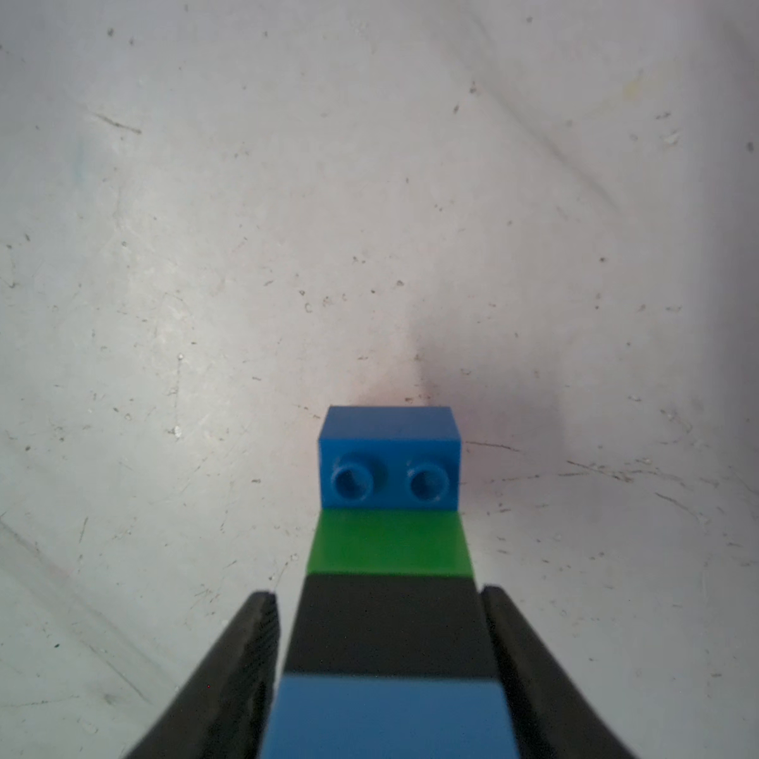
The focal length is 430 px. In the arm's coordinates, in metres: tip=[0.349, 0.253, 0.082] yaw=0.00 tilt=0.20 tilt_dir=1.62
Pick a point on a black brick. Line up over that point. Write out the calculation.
Black brick: pixel (389, 623)
Where the gripper would land: (377, 467)
Gap right in the image ≈ 0.002 m
Gap up in the image ≈ 0.019 m (as if seen from straight overhead; perspective puts the point's pixel below the landing spot)
Image right, in the arm's axes = (cos(yaw), sin(yaw)) = (cos(0.00), sin(0.00)) = (1.000, 0.000)
Image up, in the arm's axes = (-sin(yaw), cos(yaw)) = (0.000, 1.000)
Move = gap right * image right + gap up * image up = 0.002 * (1.000, 0.000) + 0.019 * (0.000, 1.000) = (0.002, 0.019) m
Target = tip + move = (0.349, 0.253) + (0.002, 0.019) = (0.351, 0.272) m
Length of the move = sqrt(0.002^2 + 0.019^2) = 0.019 m
Lined up already (within 0.02 m)? 0.019 < 0.02, so yes
